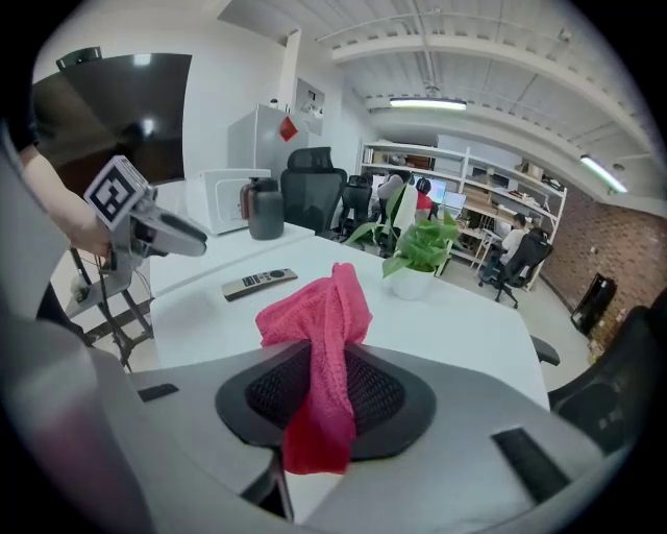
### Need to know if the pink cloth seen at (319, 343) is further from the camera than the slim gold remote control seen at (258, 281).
No

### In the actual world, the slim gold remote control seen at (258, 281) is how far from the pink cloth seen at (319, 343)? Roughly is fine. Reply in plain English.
The estimated distance from the pink cloth seen at (319, 343) to the slim gold remote control seen at (258, 281) is 27 centimeters.

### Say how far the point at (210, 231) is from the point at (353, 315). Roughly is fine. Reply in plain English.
The 3D distance between the point at (210, 231) and the point at (353, 315) comes to 68 centimeters.

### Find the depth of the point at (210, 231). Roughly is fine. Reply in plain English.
The depth of the point at (210, 231) is 54 centimeters.

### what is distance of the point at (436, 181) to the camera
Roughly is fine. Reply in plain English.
Judging by eye, the point at (436, 181) is 197 centimeters from the camera.

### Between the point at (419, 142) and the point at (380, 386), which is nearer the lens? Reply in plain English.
In the depth comparison of the point at (380, 386) and the point at (419, 142), the closer one is the point at (380, 386).

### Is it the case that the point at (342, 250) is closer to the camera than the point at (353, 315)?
No

